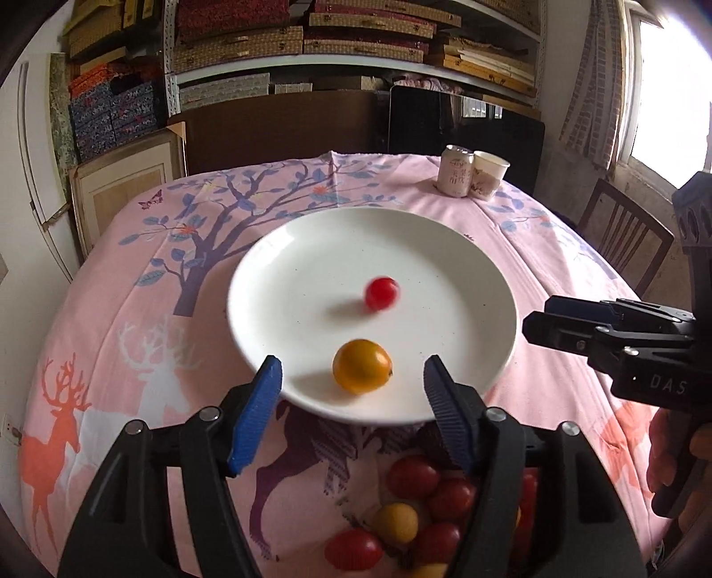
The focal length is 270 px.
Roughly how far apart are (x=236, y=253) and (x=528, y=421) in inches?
13.77

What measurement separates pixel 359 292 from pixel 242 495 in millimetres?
203

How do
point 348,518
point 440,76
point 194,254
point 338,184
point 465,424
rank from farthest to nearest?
point 440,76
point 338,184
point 194,254
point 348,518
point 465,424

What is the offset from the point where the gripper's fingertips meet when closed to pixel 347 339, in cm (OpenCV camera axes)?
(-0.4, 0.4, 9.5)

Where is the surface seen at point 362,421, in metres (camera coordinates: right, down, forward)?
(0.006, 0.073, 0.145)

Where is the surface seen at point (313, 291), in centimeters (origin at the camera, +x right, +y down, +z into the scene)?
(-3.7, -0.1, 26.2)

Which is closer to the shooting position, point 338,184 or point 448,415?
point 448,415

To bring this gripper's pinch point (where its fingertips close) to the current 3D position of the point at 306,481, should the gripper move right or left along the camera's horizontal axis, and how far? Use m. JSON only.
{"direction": "left", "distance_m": 0.029}

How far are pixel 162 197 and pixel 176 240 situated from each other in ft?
0.688

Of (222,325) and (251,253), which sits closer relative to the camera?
(222,325)

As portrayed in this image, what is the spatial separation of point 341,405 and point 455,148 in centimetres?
47.4

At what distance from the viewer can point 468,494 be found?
0.392 feet

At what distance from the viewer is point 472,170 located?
0.434 metres

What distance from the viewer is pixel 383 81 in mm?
1021

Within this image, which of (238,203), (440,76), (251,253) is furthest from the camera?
(440,76)

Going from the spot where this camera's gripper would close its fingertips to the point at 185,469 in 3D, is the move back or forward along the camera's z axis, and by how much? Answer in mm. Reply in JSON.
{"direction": "back", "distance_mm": 82}

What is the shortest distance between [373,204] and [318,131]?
81.9 centimetres

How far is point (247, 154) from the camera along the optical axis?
3.224ft

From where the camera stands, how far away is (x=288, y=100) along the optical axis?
2.939ft

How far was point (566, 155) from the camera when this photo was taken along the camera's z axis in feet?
3.381

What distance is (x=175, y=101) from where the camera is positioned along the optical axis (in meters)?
0.754

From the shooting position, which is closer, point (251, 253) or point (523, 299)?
point (251, 253)

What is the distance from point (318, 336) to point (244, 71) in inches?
46.35

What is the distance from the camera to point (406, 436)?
170 mm

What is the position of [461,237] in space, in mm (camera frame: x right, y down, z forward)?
(125, -63, 291)

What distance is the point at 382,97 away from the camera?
95.9 cm

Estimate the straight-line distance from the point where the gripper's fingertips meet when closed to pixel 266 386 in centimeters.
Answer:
4.7
